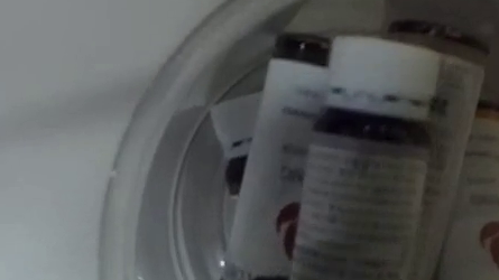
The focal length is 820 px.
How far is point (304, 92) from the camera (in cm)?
17.4
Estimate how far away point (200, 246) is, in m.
0.216
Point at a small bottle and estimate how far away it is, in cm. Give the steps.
Pixel: (369, 156)
Edge pixels: (298, 224), (414, 240)
Span in pixels = √((414 - 298)² + (240 - 224)²) = 117 px
Real span ≈ 2.4 cm
Distance = focal length · real span / span in pixels = 820 · 2.4 / 117 = 16.8 cm
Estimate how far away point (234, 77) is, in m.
0.213
